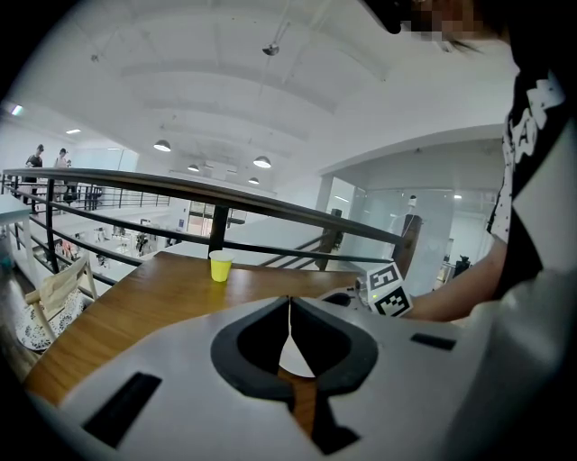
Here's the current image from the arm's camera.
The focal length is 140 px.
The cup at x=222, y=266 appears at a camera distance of 0.36m.
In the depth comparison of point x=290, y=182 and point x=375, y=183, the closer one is point x=375, y=183.
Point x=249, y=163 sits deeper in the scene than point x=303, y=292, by 4.31m.
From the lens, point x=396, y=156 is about 2.45m away.
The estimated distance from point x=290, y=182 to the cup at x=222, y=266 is 4.37m.
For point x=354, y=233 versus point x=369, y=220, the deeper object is point x=369, y=220.
